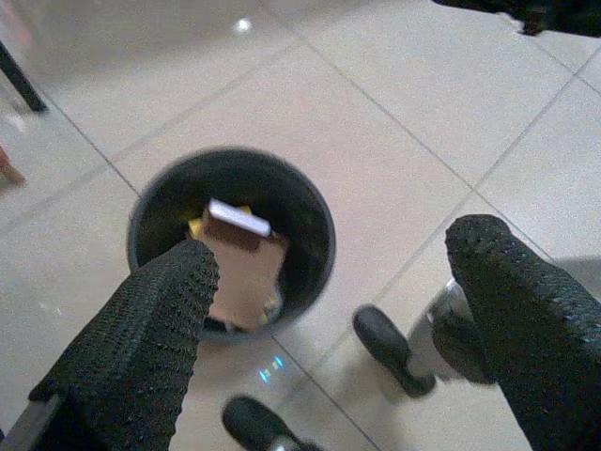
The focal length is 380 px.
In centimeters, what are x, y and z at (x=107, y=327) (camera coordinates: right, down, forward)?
(-3.3, 1.7, 6.3)

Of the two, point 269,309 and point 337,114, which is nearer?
point 269,309

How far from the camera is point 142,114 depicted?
760mm

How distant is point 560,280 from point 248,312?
1.729 ft

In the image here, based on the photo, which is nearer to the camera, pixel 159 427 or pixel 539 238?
pixel 159 427

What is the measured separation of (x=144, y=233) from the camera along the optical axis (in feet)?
1.56

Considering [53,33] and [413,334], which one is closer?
[413,334]

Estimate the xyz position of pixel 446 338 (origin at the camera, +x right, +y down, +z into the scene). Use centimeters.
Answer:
(14.0, 11.3, 37.6)

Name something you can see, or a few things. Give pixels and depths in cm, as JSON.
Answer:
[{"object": "cardboard", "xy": [247, 273], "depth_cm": 58.3}, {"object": "bin", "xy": [325, 236], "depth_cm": 49.4}]

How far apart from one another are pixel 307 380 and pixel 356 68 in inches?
26.64

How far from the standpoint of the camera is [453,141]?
0.86m

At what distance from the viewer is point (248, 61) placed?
84.1cm

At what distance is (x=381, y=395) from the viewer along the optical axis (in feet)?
2.12

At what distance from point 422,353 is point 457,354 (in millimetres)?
91

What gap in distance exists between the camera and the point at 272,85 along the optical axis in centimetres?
83.0

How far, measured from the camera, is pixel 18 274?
0.63 meters

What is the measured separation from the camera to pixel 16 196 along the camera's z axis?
668 millimetres

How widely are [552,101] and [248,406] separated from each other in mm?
987
